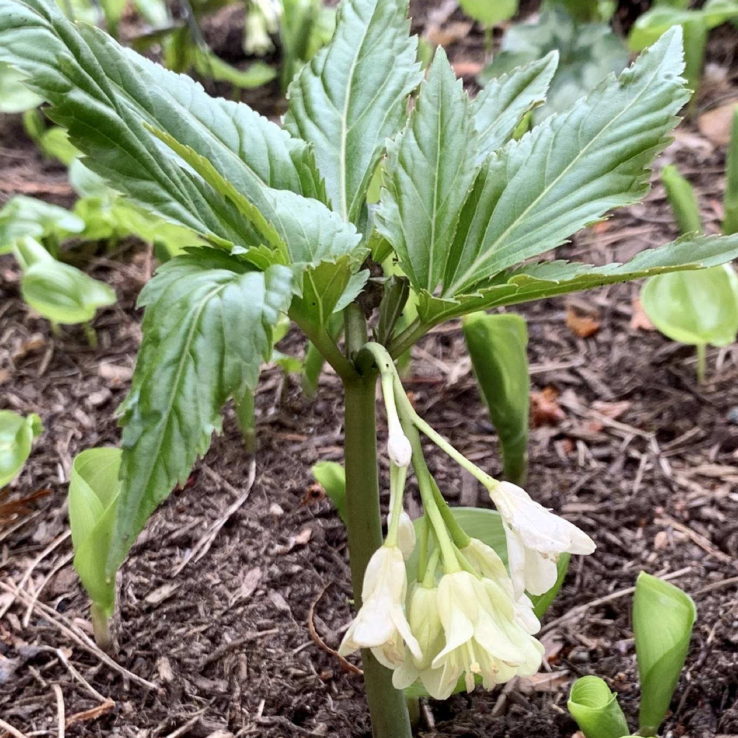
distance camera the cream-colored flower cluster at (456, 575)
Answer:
About 198 mm.
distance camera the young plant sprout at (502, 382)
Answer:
About 302 mm.
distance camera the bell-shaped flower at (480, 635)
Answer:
About 196 mm.
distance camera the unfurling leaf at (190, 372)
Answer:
About 187 mm.
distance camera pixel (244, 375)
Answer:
About 185 mm.
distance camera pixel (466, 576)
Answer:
About 198 mm.
